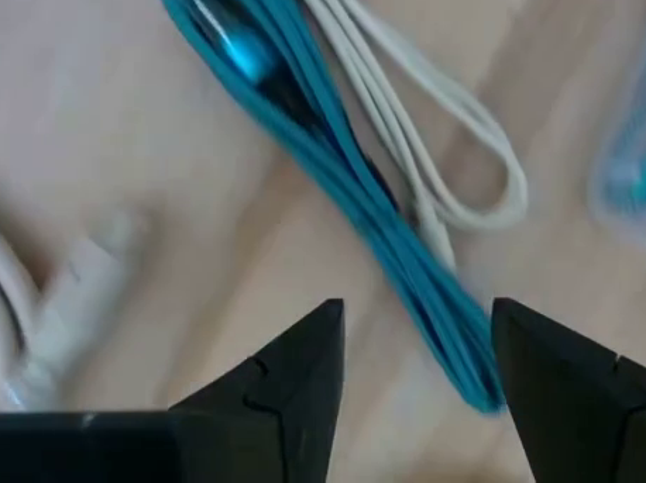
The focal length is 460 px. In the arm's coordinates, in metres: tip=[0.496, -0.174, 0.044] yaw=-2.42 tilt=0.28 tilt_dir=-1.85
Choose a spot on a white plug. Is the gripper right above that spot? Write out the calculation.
White plug: at (86, 290)
Spot straight below the gripper: (377, 269)
Gap right in the picture ~ -0.084 m
Gap up in the picture ~ 0.000 m
Picture right, in the arm's axes = (cos(yaw), sin(yaw)) = (cos(-2.42), sin(-2.42)) = (-0.751, -0.661)
Picture up, in the arm's axes = (-sin(yaw), cos(yaw)) = (0.661, -0.751)
Move = gap right * picture right + gap up * picture up = -0.084 * (-0.751, -0.661) + 0.000 * (0.661, -0.751) = (0.063, 0.056) m
Goal = tip + move = (0.496, -0.174) + (0.063, 0.056) = (0.559, -0.118) m
Distance to move = sqrt(0.063**2 + 0.056**2) = 0.084 m
Lined up (within 0.02 m)? 0.084 >= 0.02, so no
